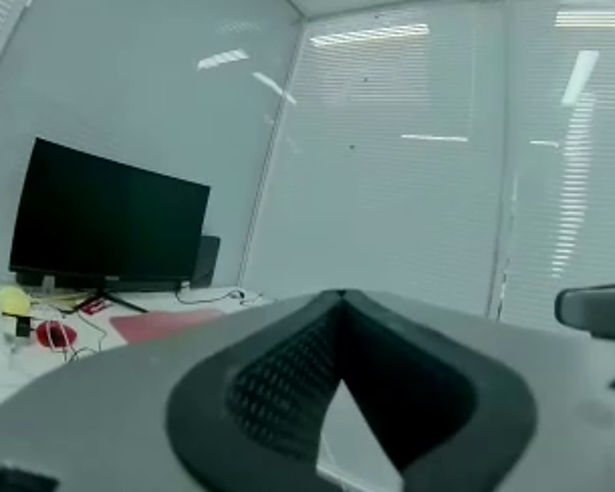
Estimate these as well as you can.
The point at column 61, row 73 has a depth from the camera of 72.1 cm.
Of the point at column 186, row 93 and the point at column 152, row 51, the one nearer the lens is the point at column 152, row 51.
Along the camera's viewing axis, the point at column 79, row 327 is 77.2 cm out.
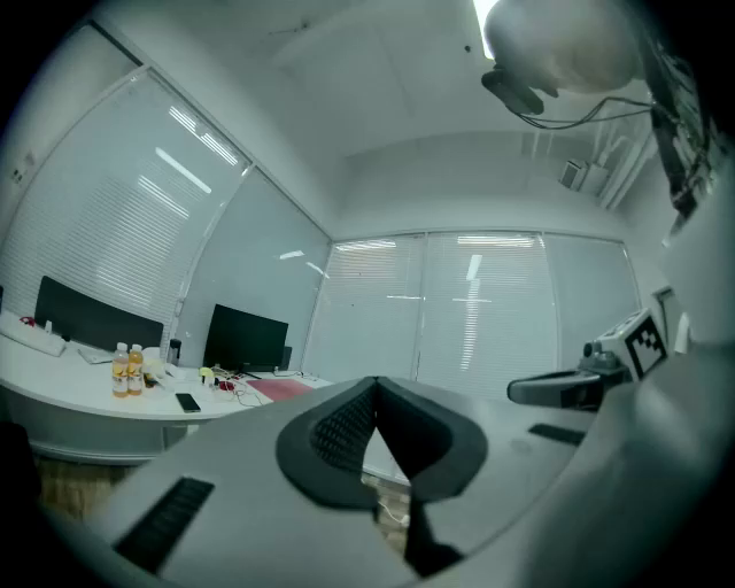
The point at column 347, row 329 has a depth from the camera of 171.3 cm.
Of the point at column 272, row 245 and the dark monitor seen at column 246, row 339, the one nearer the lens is the dark monitor seen at column 246, row 339.
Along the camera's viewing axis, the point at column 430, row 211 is 181.9 cm out.
